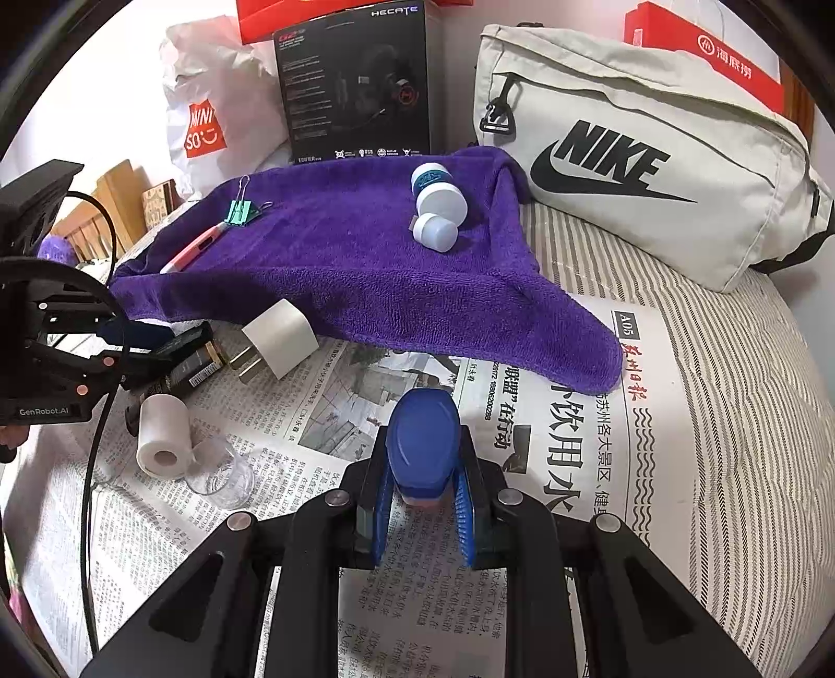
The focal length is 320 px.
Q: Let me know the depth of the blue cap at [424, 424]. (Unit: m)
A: 0.098m
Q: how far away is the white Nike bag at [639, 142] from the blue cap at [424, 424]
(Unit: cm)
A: 25.8cm
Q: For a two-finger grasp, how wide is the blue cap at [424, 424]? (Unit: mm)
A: 22mm
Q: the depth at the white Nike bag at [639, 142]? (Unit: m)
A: 0.165m
